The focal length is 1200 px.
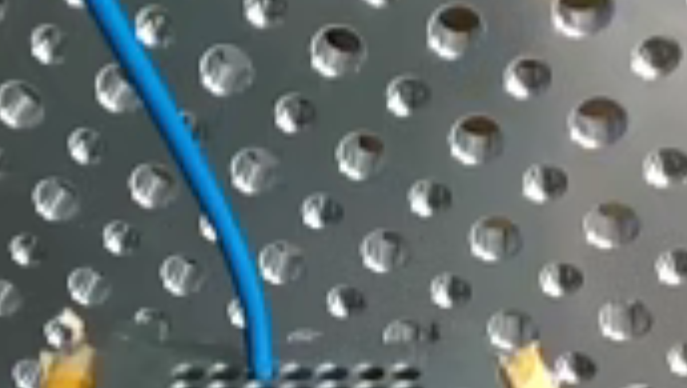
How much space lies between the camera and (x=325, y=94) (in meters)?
0.207

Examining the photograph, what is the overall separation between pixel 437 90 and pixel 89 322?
0.285 ft

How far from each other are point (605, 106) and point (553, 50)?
0.016 m

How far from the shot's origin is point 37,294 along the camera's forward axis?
0.237 m

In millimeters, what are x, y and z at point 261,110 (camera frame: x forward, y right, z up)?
(210, -14, 15)

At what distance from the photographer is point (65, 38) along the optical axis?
209 millimetres

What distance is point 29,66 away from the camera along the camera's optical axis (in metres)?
0.212

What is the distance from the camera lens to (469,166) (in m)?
0.210

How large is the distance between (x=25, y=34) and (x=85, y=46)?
0.011 m

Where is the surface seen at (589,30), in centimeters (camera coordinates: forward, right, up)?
(19.7, 3.9, 2.6)

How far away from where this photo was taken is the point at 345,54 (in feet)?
0.690

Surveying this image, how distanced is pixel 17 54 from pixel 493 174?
86mm

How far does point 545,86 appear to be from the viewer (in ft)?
0.664

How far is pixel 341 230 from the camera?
0.220 metres

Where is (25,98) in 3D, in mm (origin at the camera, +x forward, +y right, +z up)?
(220, -59, 18)

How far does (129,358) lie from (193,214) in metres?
0.101

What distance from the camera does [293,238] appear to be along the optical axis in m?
0.222
